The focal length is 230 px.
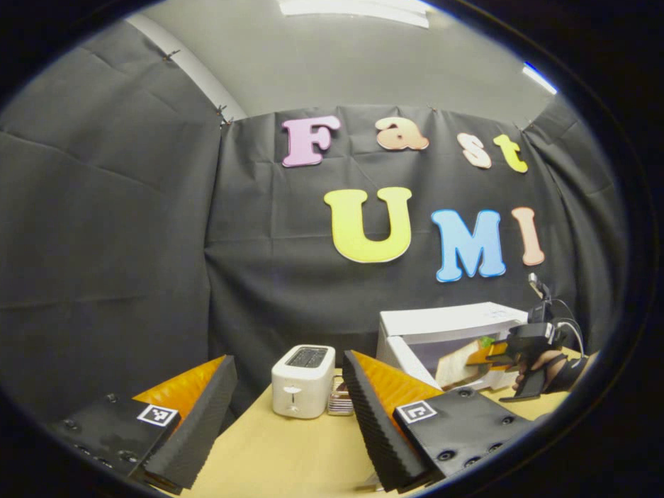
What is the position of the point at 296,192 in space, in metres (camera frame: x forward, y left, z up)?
(0.898, 0.139, 0.266)

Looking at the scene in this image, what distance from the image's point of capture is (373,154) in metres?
0.94

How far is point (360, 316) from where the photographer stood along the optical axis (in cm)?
79.0

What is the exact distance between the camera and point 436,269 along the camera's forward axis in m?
0.82

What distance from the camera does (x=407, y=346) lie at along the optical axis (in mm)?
439

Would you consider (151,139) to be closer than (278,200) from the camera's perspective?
Yes

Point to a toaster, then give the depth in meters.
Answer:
(302,382), 0.410 meters

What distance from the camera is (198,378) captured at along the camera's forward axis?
0.09m

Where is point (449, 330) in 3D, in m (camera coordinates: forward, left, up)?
(0.443, -0.282, -0.204)

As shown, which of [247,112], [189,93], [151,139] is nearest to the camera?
[151,139]

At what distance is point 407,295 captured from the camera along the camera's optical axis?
0.81 m

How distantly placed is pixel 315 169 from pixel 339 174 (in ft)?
0.35

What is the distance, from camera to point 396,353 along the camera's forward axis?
37.5 cm

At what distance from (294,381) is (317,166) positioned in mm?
904

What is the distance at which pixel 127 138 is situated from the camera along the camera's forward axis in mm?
420

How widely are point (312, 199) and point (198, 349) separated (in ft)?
2.65

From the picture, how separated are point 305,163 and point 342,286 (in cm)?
61.6

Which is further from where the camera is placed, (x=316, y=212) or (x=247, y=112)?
(x=247, y=112)
